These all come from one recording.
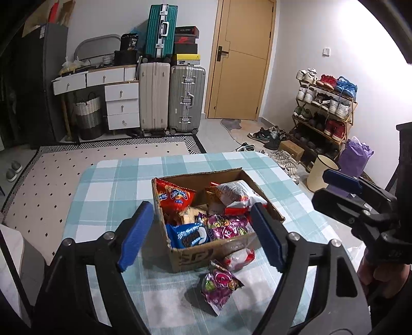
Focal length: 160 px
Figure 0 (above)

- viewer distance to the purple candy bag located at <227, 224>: 0.32 metres
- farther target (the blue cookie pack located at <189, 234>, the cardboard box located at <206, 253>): the blue cookie pack
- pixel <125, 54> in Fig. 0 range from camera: 1.29 metres
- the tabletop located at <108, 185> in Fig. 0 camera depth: 0.46 metres
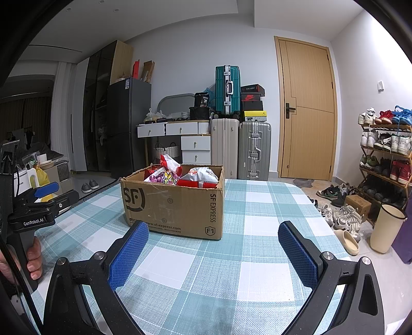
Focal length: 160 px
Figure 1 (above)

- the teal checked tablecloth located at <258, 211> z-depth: 0.42 metres
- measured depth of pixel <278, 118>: 2.13 metres
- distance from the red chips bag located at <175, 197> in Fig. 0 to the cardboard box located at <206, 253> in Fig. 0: 0.13 metres
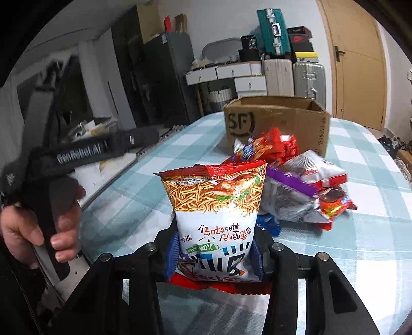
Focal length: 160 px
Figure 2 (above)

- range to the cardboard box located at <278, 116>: 0.27 metres
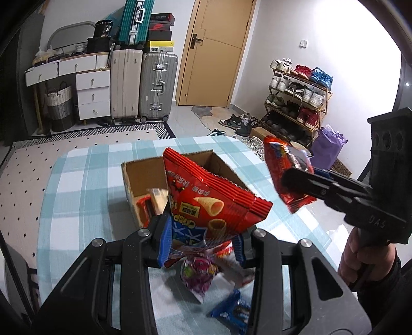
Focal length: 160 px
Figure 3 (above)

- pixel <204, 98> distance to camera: 2.57 metres
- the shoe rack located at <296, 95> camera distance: 1.58 metres
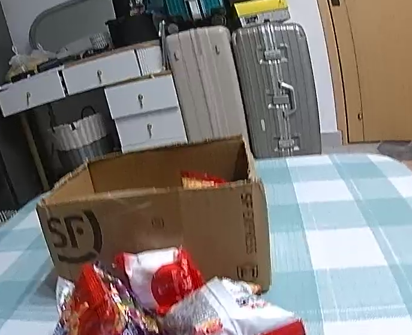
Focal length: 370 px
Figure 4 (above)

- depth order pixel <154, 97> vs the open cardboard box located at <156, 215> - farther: pixel <154, 97>
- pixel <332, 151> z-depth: 2.34 metres
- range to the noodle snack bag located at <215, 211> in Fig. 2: 0.09 metres
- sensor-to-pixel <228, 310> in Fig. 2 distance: 0.12 metres
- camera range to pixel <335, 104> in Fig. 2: 1.60 metres
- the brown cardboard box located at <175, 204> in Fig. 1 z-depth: 0.29 metres
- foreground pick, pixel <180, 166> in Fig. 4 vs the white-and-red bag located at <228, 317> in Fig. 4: the white-and-red bag located at <228, 317> in Fig. 4
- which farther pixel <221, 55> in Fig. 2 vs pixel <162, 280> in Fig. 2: pixel <221, 55> in Fig. 2
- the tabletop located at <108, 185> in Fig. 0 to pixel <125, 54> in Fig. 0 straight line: 1.64 metres
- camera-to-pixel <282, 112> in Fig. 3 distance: 1.89 metres
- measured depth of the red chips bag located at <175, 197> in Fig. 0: 0.32 metres
